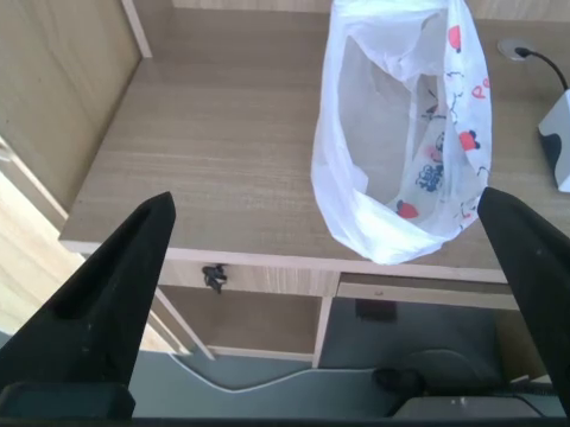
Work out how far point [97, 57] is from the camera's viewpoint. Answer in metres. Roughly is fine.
0.51m
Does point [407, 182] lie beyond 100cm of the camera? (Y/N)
N
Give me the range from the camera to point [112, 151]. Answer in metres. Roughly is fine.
0.51m
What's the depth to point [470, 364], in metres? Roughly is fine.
1.04m
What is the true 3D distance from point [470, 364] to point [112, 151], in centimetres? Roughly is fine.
102cm
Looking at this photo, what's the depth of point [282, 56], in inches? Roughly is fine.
24in
